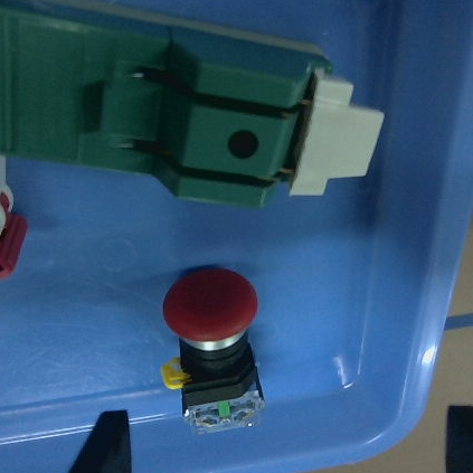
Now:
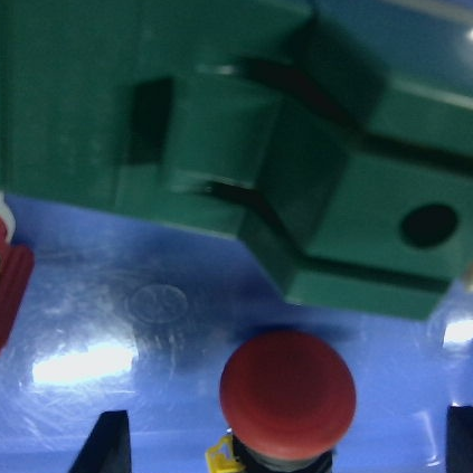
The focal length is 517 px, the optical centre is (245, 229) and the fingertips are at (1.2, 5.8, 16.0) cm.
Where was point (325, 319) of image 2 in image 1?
[236, 257]
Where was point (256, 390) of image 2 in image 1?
[187, 303]
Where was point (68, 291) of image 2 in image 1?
[52, 249]
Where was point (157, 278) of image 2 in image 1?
[113, 234]
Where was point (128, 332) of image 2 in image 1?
[96, 279]
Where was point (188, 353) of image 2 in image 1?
[141, 295]
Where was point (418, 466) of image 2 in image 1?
[336, 390]
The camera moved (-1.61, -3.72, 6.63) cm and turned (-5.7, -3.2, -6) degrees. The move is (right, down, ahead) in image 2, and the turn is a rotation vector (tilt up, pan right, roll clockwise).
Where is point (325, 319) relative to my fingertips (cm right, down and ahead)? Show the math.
Same point in image 1: (236, 257)
Lens distortion: small
Without the rotation = (236, 257) rotated by (5.7, 3.2, 6) degrees = (265, 206)
Shift in y = 206 − 319 = -113 px
Pixels from centre = 206 − 229 = -23 px
Depth = (focal length × move down − pixels from centre × move ahead) / shift = (517 × (-3.72) − (-23) × 6.63) / (-113) = (-1923.24 − (-152.49)) / (-113) = -1770.75 / (-113) = 15.7 cm
Right of the camera = (x − centre x) × depth / focal length = (325 − 245) × 15.7 / 517 = 2.4 cm
Down from the camera = (y − centre y) × depth / focal length = (319 − 229) × 15.7 / 517 = 2.7 cm
From the fingertips = (right, down, depth) − fingertips = (2.4, 2.7, 15.7) − (1.2, 5.8, 16.0) = (1.2, -3.1, -0.3) cm
Between the fingers? no
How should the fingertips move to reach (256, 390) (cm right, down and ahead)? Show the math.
Same point in image 1: (187, 303)
Lens distortion: small
Without the rotation = (187, 303) rotated by (5.7, 3.2, 6) degrees = (212, 246)
Shift in y = 246 − 390 = -144 px
Pixels from centre = 246 − 229 = 17 px
Depth = (focal length × move down − pixels from centre × move ahead) / shift = (517 × (-3.72) − 17 × 6.63) / (-144) = (-1923.24 − 112.71) / (-144) = -2035.95 / (-144) = 14.1 cm
Right of the camera = (x − centre x) × depth / focal length = (256 − 245) × 14.1 / 517 = 0.3 cm
Down from the camera = (y − centre y) × depth / focal length = (390 − 229) × 14.1 / 517 = 4.4 cm
From the fingertips = (right, down, depth) − fingertips = (0.3, 4.4, 14.1) − (1.2, 5.8, 16.0) = (-0.9, -1.4, -1.9) cm
Between the fingers? maybe
